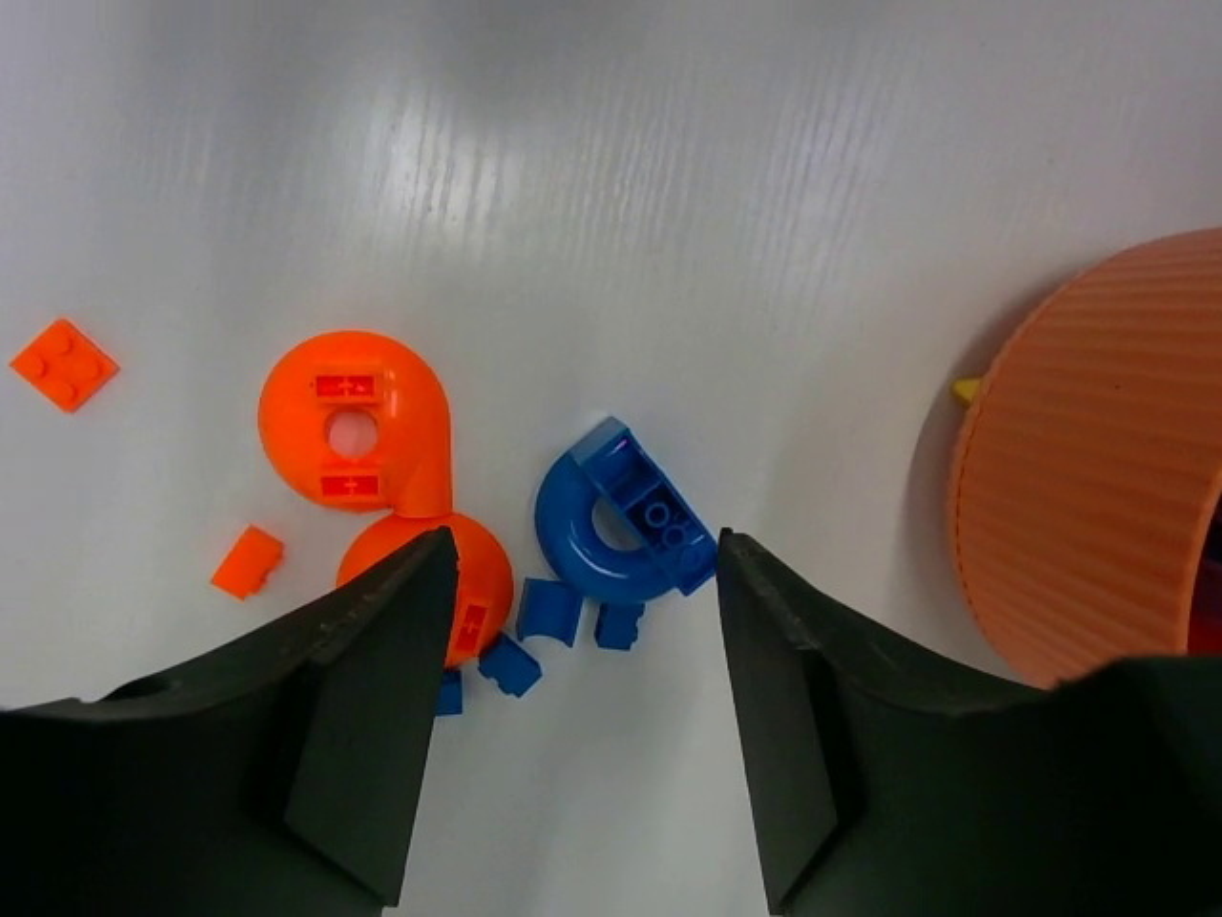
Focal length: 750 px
> Can you tell whether the small blue brick at (548, 612) is broader than 0.03 metres? Answer yes or no.
no
> For this image, determine the depth of the small blue brick at (548, 612). Measure in meters.
roughly 0.211 metres
